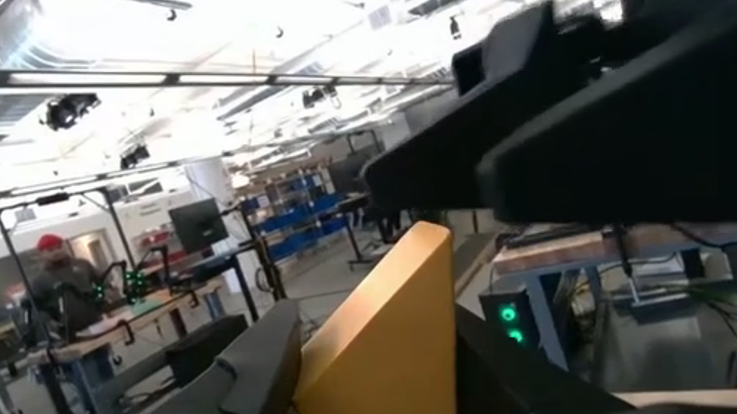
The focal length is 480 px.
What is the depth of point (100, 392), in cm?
319.5
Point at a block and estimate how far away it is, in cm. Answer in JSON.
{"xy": [373, 398], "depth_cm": 8.3}
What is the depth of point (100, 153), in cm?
506.6
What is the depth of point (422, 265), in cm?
8.5
